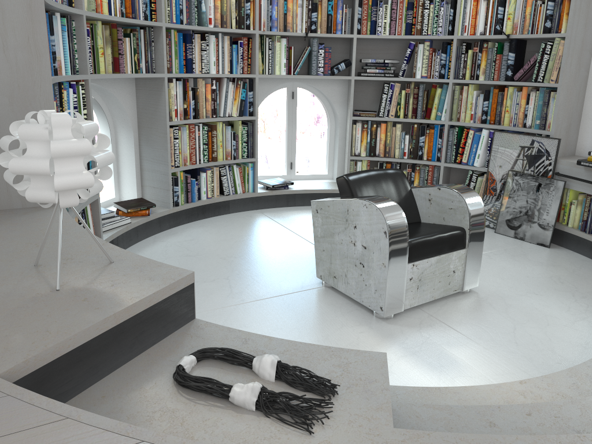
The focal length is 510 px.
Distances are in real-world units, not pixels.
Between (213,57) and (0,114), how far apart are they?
2.43 metres

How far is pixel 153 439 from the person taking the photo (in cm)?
95

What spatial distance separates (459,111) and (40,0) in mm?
3641

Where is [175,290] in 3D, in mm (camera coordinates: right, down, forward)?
(-387, 270, 1647)

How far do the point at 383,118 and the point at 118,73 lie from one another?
247cm

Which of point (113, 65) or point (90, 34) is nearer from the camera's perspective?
point (90, 34)

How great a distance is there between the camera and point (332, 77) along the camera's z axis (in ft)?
16.0

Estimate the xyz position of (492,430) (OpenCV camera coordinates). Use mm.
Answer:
(579, 660, 1507)

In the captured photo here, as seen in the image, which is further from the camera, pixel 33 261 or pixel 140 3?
pixel 140 3

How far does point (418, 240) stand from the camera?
2.90 meters

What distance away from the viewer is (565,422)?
5.10ft

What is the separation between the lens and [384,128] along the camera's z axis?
4994 millimetres

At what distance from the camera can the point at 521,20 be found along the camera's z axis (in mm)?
4266

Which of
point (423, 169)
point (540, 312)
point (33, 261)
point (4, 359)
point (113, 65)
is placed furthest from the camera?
point (423, 169)

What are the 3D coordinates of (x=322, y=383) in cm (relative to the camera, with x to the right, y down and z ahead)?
(7, 48, 140)

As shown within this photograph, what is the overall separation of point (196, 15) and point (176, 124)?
0.91 metres

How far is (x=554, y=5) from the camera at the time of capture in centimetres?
404

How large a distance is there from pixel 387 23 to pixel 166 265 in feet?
12.4

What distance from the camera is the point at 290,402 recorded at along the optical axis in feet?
4.40

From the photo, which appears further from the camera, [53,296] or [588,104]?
[588,104]

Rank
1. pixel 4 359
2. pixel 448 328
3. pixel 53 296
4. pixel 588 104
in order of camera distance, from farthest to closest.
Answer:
pixel 588 104 → pixel 448 328 → pixel 53 296 → pixel 4 359

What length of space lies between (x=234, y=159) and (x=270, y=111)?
27.1 m

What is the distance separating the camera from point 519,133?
4332 mm
